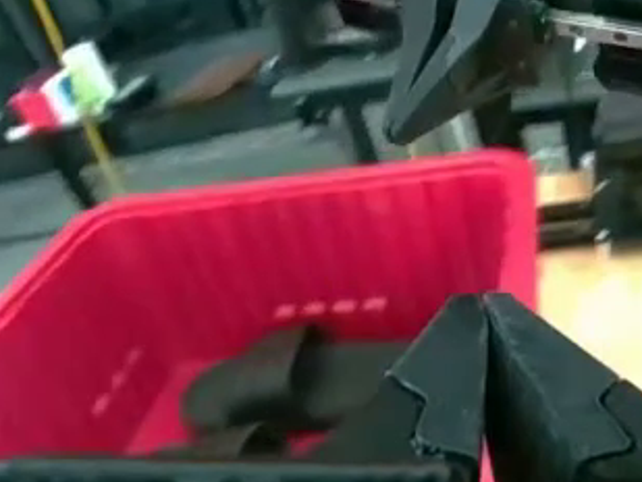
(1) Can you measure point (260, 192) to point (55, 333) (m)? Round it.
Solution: A straight line from point (260, 192) to point (55, 333) would be 0.2 meters long.
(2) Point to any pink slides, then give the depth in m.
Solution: I can't spot any pink slides.
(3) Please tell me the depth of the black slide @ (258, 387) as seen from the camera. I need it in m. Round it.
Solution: The black slide @ (258, 387) has a depth from the camera of 0.6 meters.
